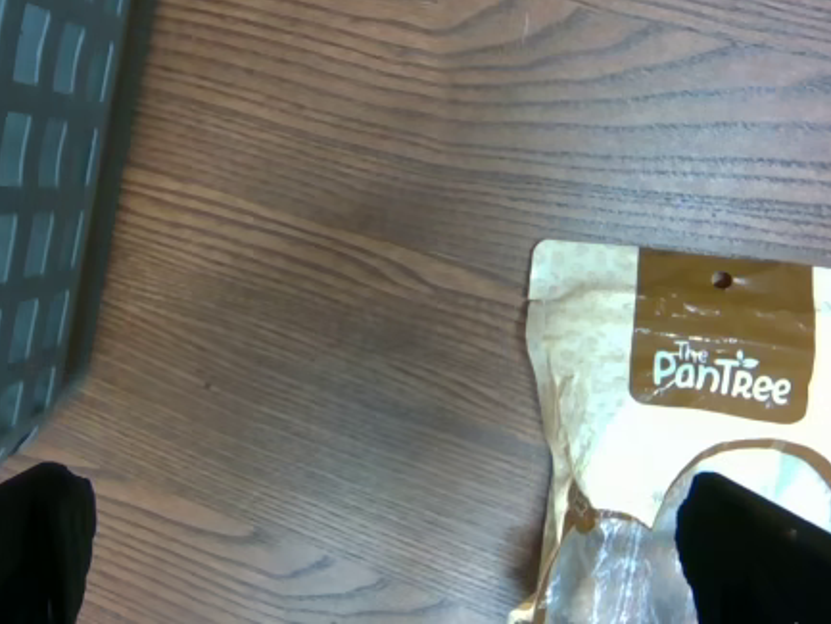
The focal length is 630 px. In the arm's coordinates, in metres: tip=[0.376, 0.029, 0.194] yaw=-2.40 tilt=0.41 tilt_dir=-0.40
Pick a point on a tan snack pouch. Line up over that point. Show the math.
Tan snack pouch: pixel (722, 375)
Spot straight below the gripper: (454, 317)
Offset right in the picture ~ 0.108 m
Offset up in the picture ~ -0.016 m
Picture right, in the arm's axes = (cos(yaw), sin(yaw)) = (cos(-2.40), sin(-2.40)) = (-0.737, -0.675)
Picture up, in the arm's axes = (-sin(yaw), cos(yaw)) = (0.675, -0.737)
Move = offset right * picture right + offset up * picture up = 0.108 * (-0.737, -0.675) + (-0.016) * (0.675, -0.737) = (-0.090, -0.061) m
New position = tip + move = (0.376, 0.029) + (-0.090, -0.061) = (0.286, -0.032) m
Distance to move = sqrt((-0.090)**2 + (-0.061)**2) = 0.109 m
Already lined up (within 0.02 m)? 0.109 >= 0.02, so no
